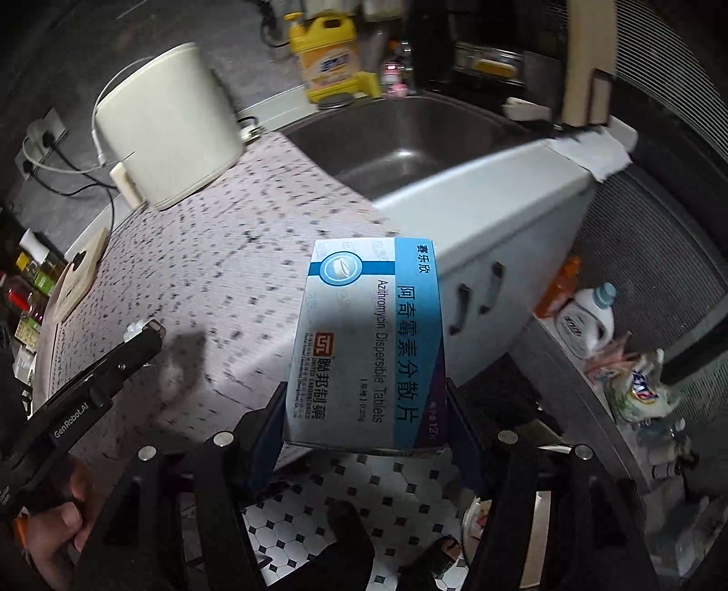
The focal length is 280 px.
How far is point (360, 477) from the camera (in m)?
0.94
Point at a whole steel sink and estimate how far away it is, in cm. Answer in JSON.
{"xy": [400, 141], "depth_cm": 53.4}
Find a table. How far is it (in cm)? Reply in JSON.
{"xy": [205, 272], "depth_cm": 26.9}
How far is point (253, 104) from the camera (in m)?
0.48
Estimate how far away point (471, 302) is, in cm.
37.9
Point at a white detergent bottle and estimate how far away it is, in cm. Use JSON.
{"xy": [588, 322], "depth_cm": 56.1}
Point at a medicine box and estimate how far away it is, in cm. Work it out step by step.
Pixel: (364, 346)
Endpoints: (294, 342), (443, 347)
Size in pixels = √((443 - 294)² + (347 - 342)²) = 149 px
Real size ≈ 6.2 cm
Depth = focal length · real size / size in pixels = 280 · 6.2 / 149 = 11.7 cm
